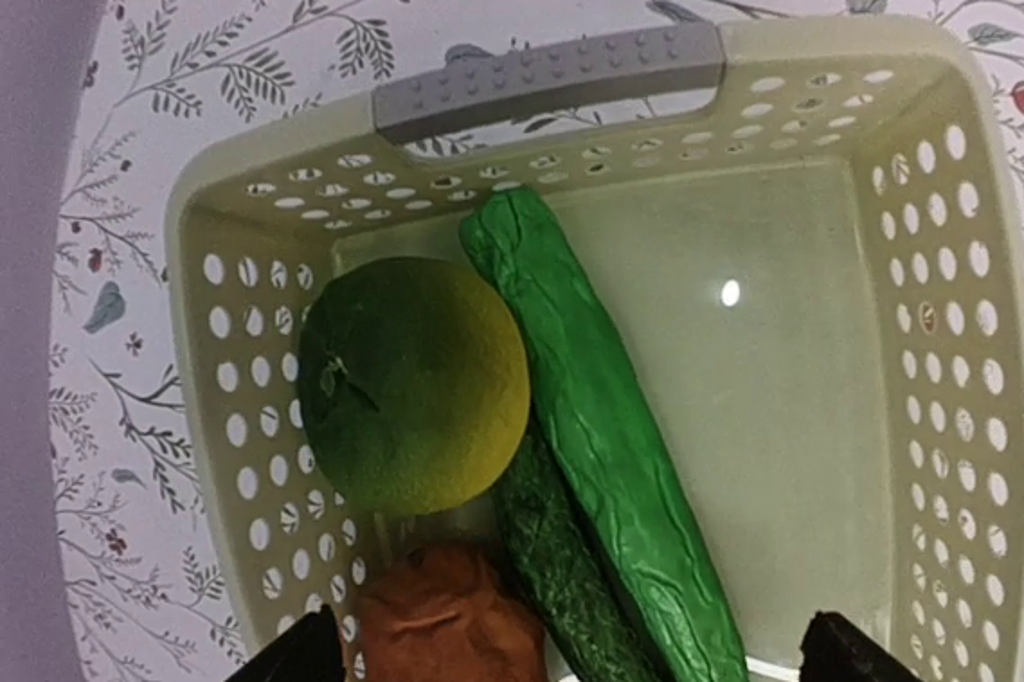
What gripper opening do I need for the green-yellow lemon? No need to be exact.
Around 6 centimetres across.

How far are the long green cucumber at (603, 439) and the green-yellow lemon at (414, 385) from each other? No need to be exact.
That's roughly 6 centimetres.

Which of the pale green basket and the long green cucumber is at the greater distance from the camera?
The long green cucumber, it's more distant.

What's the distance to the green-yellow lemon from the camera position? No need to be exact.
Its depth is about 14 centimetres.

